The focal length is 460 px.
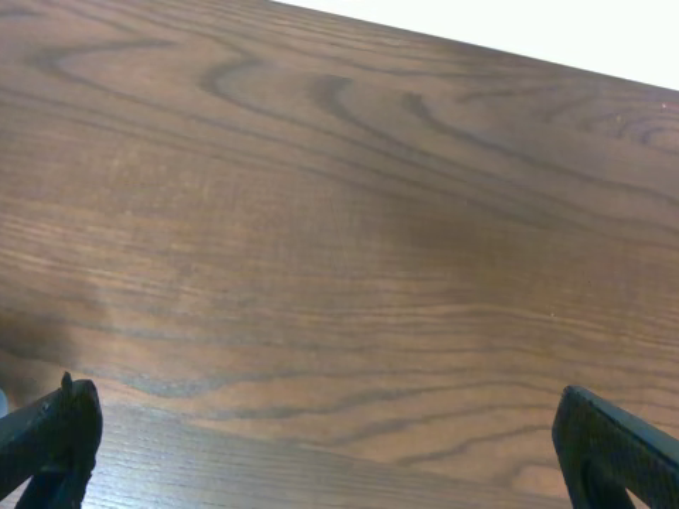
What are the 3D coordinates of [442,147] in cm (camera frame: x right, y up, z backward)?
(8.4, 8.8, -38.0)

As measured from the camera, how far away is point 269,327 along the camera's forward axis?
326 mm

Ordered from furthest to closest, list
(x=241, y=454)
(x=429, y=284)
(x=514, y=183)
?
1. (x=514, y=183)
2. (x=429, y=284)
3. (x=241, y=454)

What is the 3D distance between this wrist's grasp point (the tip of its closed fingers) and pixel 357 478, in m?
0.240

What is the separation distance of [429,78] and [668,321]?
27.3 cm

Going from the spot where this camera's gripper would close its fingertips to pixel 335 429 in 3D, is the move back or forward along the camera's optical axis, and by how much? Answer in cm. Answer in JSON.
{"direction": "forward", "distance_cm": 21.8}

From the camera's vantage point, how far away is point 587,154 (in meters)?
0.393

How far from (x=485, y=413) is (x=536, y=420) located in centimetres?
3.7

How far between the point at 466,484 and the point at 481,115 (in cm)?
28.8

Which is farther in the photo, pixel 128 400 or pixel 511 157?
pixel 511 157

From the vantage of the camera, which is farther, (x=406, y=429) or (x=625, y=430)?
(x=406, y=429)

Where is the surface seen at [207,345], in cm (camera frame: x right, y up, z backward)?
(-9.2, -6.4, -31.8)

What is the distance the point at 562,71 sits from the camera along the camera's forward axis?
414 millimetres

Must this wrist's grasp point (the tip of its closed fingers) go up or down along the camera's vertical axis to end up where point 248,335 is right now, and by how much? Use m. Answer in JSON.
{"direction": "down", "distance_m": 0.023}

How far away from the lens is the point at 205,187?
0.348m

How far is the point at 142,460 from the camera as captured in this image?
11.57 inches

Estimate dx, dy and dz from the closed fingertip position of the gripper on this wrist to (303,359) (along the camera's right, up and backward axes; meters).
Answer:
(-0.023, -0.040, -0.227)

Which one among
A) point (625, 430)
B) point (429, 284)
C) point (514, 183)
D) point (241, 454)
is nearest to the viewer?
point (625, 430)

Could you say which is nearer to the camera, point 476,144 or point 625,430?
point 625,430

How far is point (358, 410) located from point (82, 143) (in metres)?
0.288

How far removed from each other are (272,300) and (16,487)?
0.260 m

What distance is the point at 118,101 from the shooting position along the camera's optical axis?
0.359 m

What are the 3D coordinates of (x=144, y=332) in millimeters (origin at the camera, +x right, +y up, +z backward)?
(-135, -55, -315)

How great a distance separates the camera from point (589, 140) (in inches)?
15.64

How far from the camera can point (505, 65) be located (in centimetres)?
40.9

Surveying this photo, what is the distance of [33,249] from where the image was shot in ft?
1.054

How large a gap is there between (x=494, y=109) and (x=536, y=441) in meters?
0.266
